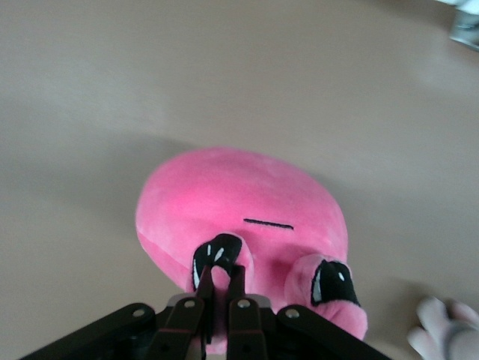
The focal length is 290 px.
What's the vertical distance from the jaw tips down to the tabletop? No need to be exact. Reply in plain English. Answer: I'd estimate 26 centimetres.
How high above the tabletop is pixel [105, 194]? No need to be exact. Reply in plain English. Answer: Its height is 0 centimetres.
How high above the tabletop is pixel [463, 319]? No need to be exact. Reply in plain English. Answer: Its height is 3 centimetres.
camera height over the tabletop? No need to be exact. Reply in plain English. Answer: It's 42 centimetres up.
